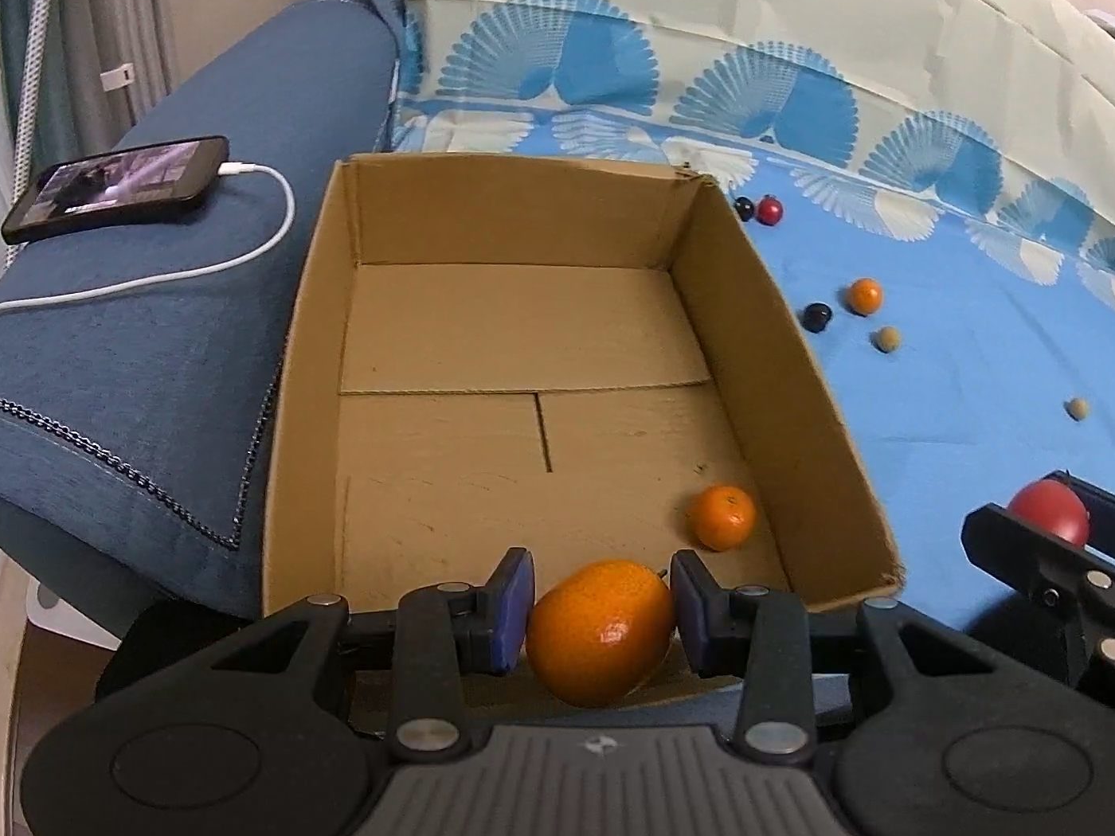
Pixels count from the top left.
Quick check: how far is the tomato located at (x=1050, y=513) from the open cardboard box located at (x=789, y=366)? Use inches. 8.8 inches
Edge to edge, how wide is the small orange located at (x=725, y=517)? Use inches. 1.7 inches
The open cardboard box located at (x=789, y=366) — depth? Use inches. 13.7 inches
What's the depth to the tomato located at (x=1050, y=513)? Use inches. 5.3 inches
